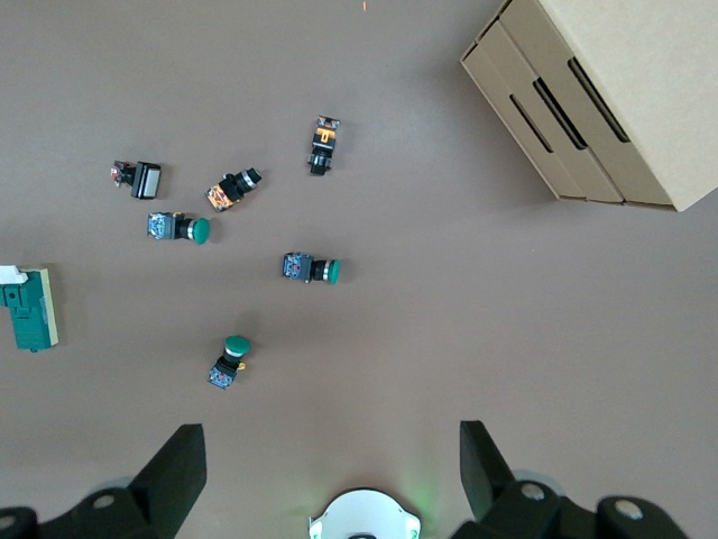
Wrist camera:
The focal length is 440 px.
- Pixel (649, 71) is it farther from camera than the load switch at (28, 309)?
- No.
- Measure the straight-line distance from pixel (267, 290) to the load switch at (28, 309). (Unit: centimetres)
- Measured in 3D, the distance from pixel (267, 290) to the load switch at (28, 309) is 34.8cm.
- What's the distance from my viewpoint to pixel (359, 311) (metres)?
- The estimated depth of pixel (359, 311) from the camera is 0.668m.
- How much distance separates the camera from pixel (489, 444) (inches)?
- Pixel (489, 444) sits 5.0in from the camera.
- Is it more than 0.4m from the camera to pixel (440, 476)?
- Yes.
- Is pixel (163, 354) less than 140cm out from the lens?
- Yes.
